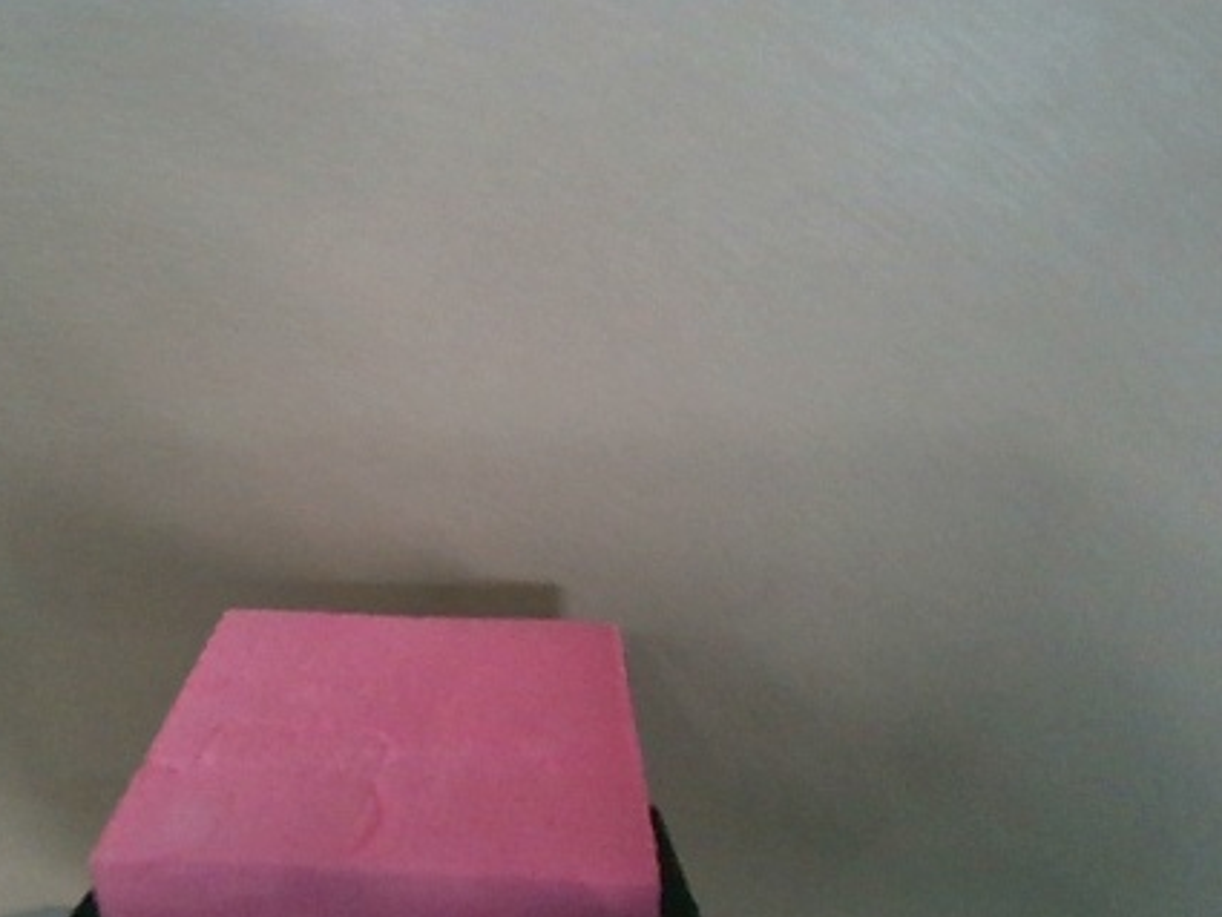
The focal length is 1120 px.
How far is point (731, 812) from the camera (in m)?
0.192
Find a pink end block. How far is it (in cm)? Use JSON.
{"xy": [375, 875], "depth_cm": 11.2}
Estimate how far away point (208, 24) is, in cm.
15.2
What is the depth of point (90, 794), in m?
0.193
